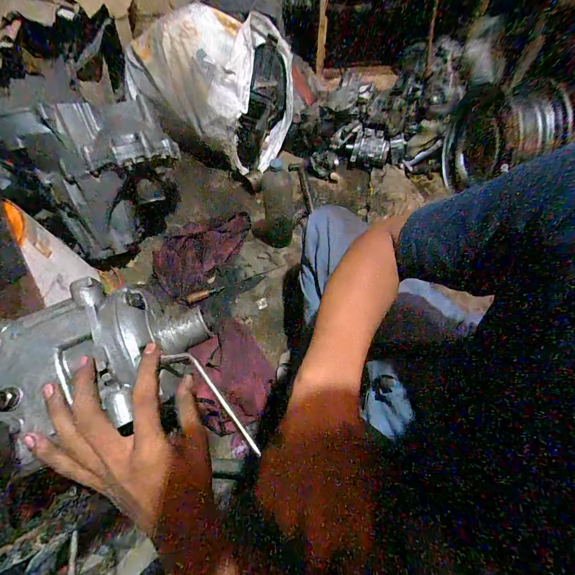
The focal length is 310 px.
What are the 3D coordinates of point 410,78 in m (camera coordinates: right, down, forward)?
(0.445, -0.757, 1.104)

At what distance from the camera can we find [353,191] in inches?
44.89

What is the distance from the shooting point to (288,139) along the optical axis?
1.18m

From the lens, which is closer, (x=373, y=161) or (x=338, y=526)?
(x=338, y=526)

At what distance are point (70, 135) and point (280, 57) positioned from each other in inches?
30.00

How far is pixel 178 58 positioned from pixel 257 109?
0.28 metres

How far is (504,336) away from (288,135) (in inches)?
40.88

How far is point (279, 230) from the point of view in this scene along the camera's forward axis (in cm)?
106.6

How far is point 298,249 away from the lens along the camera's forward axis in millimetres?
1023

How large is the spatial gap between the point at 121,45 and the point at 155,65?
9.16 inches

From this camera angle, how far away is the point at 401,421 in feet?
1.37

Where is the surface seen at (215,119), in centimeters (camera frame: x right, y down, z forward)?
(-24.4, -57.2, 103.8)

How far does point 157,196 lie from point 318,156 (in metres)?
0.62

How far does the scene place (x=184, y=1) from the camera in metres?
1.08

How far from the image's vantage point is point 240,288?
94.7 centimetres

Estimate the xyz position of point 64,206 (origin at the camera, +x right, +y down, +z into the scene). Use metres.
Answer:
(-0.596, -0.218, 0.818)

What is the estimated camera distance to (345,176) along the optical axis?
1.12 m

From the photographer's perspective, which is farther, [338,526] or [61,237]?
[61,237]

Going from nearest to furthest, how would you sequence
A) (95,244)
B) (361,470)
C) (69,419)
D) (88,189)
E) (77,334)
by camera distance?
(69,419)
(77,334)
(361,470)
(88,189)
(95,244)

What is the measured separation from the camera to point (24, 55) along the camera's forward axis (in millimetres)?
940

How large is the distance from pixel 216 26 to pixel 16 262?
3.104 feet

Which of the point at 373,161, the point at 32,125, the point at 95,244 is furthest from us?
the point at 373,161

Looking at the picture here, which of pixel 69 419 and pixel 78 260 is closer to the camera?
pixel 69 419
